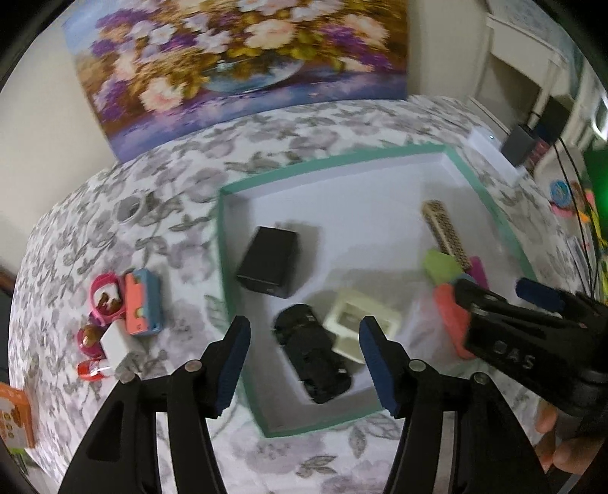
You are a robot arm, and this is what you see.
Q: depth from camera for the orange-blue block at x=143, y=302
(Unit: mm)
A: 188 millimetres
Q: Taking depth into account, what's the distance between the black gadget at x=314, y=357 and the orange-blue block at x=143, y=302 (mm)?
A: 171 millimetres
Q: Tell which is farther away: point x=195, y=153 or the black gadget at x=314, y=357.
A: point x=195, y=153
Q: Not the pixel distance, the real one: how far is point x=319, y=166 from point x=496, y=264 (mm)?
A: 226 millimetres
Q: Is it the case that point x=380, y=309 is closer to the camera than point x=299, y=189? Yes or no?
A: yes
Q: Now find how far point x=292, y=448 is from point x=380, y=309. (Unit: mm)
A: 133 millimetres
